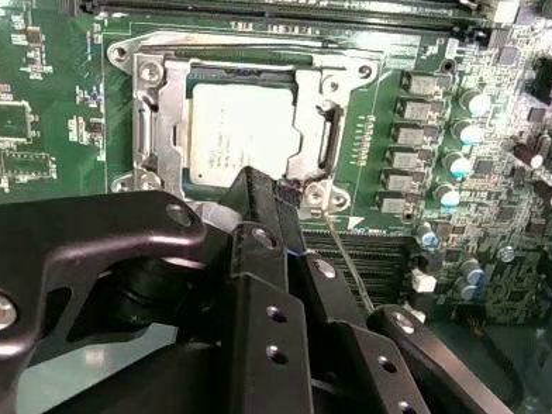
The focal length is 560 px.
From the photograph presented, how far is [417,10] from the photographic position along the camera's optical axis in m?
0.21

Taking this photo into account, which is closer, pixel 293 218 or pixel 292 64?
pixel 293 218

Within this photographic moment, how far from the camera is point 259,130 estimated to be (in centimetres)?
22.1

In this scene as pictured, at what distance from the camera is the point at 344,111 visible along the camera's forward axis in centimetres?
22.3

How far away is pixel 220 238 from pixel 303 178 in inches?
4.57

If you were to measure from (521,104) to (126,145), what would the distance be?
161mm

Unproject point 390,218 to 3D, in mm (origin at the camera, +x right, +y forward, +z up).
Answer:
(50, 254, -6)

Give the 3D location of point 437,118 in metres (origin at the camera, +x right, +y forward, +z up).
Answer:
(0.064, 0.234, 0.035)

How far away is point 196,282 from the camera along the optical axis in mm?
110

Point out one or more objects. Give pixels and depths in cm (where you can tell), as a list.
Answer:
- thin wire locking lever [342, 251]
- silver cpu cover [154, 123]: 21.7 cm

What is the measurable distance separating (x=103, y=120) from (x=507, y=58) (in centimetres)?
15.9

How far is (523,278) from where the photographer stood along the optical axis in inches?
10.82

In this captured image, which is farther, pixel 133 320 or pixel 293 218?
pixel 293 218

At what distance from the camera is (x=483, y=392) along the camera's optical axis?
0.354ft

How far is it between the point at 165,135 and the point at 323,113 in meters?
0.06

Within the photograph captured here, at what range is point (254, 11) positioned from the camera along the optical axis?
20.6cm

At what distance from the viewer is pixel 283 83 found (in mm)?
217
